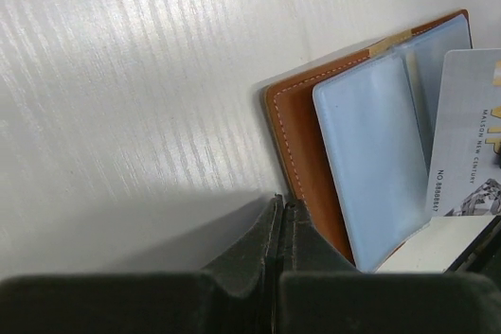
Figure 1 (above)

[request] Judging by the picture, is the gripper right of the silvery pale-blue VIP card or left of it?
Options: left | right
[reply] left
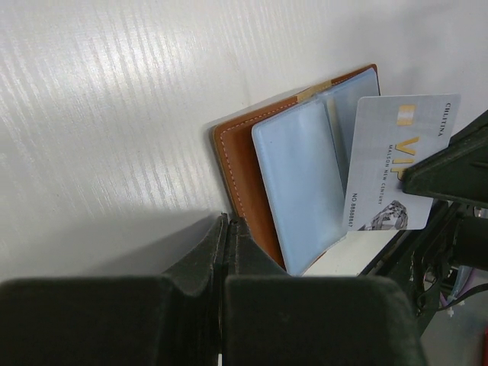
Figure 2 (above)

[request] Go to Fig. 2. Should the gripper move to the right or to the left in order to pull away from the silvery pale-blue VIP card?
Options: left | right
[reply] left
